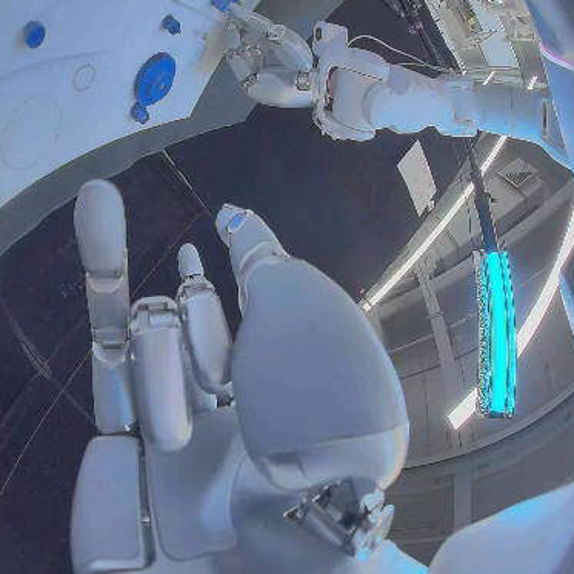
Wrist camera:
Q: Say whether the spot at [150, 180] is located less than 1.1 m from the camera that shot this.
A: Yes
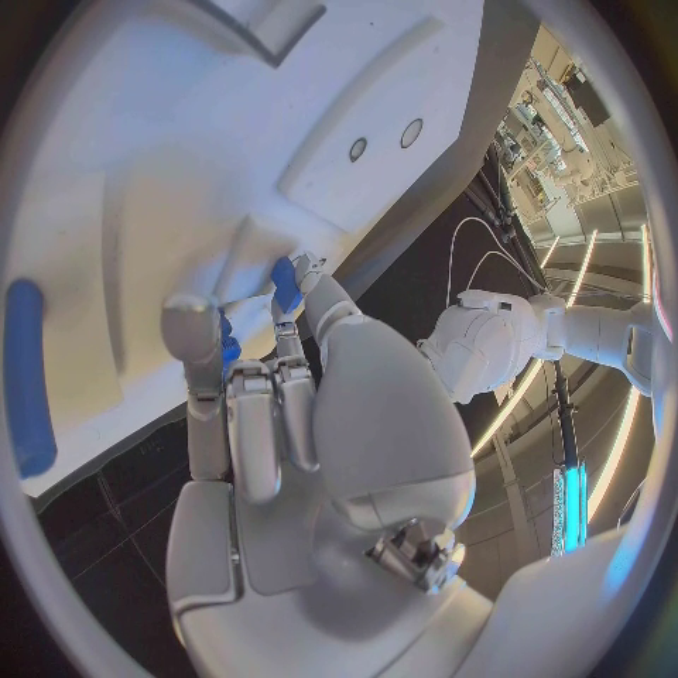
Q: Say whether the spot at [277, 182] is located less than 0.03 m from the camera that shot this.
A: No
